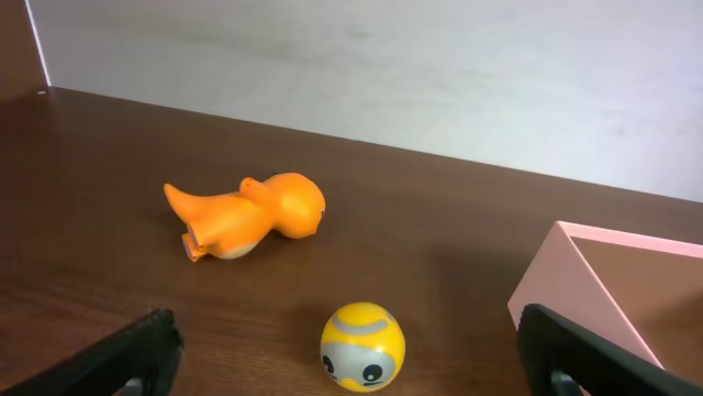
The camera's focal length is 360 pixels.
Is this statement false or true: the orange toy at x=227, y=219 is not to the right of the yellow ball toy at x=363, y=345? true
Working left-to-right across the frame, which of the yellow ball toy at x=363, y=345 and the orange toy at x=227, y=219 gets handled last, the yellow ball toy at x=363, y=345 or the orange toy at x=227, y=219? the yellow ball toy
